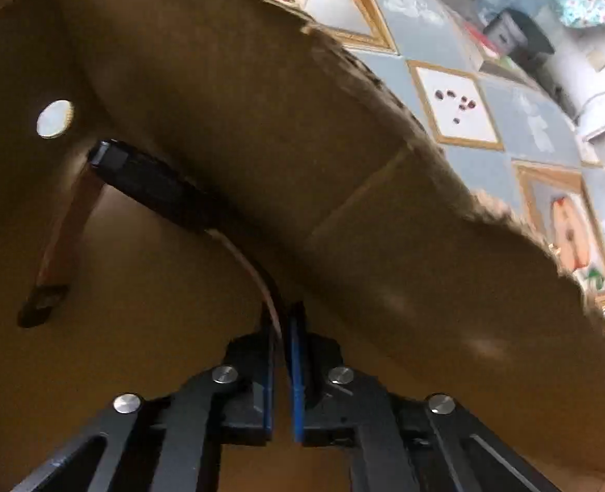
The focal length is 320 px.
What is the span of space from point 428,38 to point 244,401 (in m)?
0.24

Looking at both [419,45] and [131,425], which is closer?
[131,425]

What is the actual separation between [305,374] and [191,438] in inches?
1.45

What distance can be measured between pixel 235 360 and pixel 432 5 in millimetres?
290

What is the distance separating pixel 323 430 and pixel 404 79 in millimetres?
182

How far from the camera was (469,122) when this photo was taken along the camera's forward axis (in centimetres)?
17.3

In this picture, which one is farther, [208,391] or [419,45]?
[419,45]

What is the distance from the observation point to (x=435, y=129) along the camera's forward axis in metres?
0.16

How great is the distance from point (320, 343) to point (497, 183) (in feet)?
0.50

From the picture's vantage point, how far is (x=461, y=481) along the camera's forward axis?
44mm

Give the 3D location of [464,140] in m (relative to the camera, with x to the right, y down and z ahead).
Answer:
(0.098, -0.062, 0.168)

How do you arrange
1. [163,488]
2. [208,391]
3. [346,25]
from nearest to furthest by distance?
[163,488] → [208,391] → [346,25]

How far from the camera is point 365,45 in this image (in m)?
0.16

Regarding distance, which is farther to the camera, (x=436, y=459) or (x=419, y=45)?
(x=419, y=45)

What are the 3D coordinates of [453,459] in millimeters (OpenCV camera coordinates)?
(32, 44, 50)

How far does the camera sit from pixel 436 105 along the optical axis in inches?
6.59

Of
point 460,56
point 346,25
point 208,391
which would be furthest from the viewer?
point 460,56

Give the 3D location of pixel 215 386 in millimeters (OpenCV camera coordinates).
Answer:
(-22, 36, 74)

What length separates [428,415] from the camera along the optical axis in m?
0.07

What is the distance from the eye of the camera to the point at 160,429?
61 millimetres

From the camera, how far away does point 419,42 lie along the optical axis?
0.581 ft

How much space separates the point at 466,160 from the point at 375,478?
0.561 ft

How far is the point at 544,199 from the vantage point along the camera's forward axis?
0.18 m
